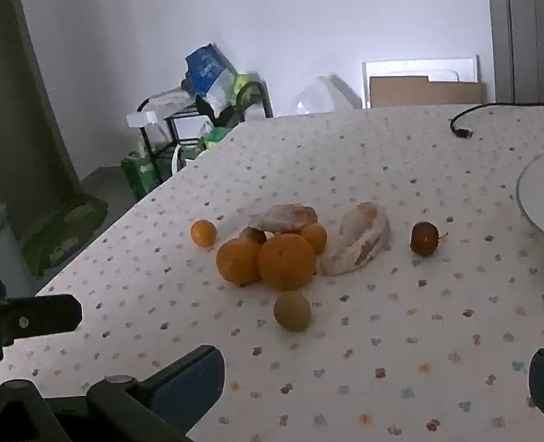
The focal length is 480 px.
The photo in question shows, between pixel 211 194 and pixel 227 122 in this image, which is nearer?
pixel 211 194

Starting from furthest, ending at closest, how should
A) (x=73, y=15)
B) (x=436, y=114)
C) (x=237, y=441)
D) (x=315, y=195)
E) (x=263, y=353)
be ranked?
(x=73, y=15) → (x=436, y=114) → (x=315, y=195) → (x=263, y=353) → (x=237, y=441)

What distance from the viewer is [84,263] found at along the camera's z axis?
48.4 cm

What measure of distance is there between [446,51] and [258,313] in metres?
1.622

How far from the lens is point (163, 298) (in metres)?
0.394

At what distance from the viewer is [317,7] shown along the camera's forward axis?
1792 millimetres

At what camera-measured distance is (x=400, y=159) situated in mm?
502

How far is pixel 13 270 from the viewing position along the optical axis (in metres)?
1.561

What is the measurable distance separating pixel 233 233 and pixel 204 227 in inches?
1.18

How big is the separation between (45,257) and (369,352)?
7.586ft

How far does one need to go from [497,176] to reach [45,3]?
9.218 ft

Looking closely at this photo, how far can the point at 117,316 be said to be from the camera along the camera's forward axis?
38.8 cm

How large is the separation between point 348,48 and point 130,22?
46.12 inches

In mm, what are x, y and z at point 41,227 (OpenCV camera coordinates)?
(-1376, 25, 2591)

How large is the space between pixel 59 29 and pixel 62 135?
2.054 feet

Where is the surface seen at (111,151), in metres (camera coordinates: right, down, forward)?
(-0.986, -0.417, 2.767)

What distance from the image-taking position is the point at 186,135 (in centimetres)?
242.3

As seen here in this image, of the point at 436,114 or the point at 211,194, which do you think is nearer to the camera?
the point at 211,194

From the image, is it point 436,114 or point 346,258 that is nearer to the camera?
point 346,258

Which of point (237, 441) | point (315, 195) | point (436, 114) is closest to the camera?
point (237, 441)

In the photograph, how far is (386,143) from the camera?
0.549m

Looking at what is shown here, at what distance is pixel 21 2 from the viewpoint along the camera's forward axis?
7.748ft

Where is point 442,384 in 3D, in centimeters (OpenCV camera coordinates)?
(9.3, 9.2, 24.4)
